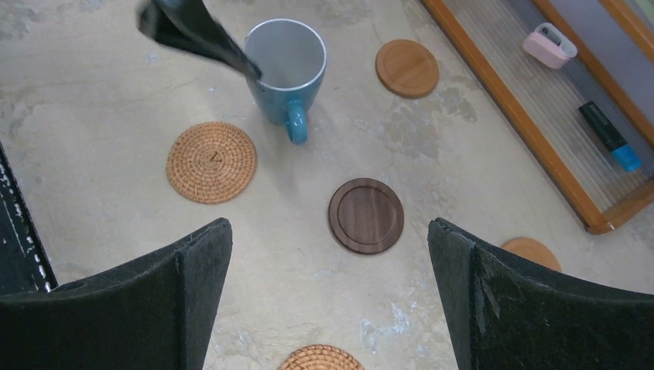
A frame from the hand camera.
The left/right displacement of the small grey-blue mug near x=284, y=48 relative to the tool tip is 0.050 m left.
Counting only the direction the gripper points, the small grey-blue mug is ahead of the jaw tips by 0.262 m.
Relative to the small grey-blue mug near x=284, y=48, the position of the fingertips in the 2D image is lower.
